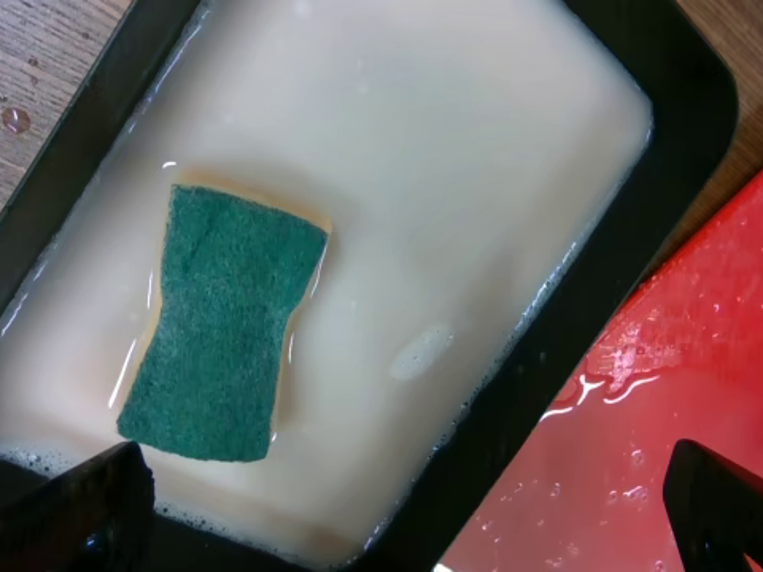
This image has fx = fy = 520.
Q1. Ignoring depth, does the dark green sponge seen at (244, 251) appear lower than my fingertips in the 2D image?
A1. No.

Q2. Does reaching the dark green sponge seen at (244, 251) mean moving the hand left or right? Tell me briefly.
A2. That's left.

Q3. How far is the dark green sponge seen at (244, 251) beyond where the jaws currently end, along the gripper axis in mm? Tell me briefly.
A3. 84 mm ahead.

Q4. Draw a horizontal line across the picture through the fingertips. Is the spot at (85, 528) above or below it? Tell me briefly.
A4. In the picture, the spot at (85, 528) is below the fingertips.

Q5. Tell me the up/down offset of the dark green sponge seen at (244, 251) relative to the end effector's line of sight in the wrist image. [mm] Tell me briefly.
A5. 9 mm up in the wrist view.

